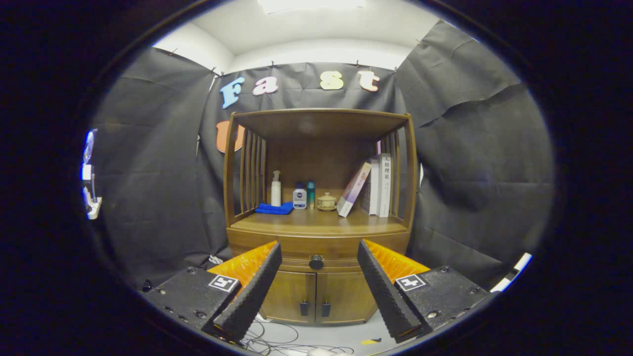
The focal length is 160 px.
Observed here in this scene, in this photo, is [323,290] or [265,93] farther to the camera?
[265,93]

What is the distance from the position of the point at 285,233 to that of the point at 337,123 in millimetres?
431

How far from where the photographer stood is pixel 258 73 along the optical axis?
1.066 metres

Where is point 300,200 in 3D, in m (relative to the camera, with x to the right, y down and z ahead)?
(-0.089, 0.105, 0.700)

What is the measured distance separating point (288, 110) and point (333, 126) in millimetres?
187

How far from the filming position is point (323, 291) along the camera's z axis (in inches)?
14.56

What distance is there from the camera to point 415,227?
956mm

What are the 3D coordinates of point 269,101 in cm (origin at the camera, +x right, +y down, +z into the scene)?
(-41.4, -72.5, 107.9)

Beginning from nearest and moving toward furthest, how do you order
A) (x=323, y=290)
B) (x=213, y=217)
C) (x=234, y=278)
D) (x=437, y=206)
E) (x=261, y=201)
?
(x=234, y=278), (x=323, y=290), (x=261, y=201), (x=437, y=206), (x=213, y=217)

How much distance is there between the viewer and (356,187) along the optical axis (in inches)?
22.33

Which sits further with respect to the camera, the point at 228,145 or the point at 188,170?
the point at 188,170

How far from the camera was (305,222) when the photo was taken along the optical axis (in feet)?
1.645

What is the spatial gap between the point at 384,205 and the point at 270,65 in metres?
1.652

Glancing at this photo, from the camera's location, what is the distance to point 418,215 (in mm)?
951

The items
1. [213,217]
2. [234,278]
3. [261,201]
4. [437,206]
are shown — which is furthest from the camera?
[213,217]

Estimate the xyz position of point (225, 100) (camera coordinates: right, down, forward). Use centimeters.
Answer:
(-83.2, -80.0, 102.7)

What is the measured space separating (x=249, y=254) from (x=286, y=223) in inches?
15.23

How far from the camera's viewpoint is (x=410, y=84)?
0.882 metres

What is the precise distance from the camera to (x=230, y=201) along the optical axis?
41.1 cm

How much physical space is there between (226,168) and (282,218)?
0.276 m

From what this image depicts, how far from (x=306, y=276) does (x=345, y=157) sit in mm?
599

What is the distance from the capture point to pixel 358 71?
111.6cm

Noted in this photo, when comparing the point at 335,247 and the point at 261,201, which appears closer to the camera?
the point at 335,247
